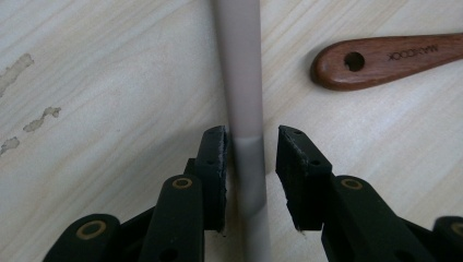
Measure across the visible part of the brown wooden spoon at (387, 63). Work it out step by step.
Real size ≈ 2.0 cm
Edge pixels: (385, 37), (389, 80)
Size in the image = √((389 - 385)² + (80 - 37)²) = 43 px
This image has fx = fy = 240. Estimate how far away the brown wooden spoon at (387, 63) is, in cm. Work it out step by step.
Depth = focal length · real size / size in the image = 240 · 2.0 / 43 = 11.2 cm
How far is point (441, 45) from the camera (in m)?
0.111
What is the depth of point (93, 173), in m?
0.112
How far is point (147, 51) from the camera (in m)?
0.114
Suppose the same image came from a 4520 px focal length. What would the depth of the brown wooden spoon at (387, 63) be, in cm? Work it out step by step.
Depth = focal length · real size / size in the image = 4520 · 2.0 / 43 = 210.2 cm
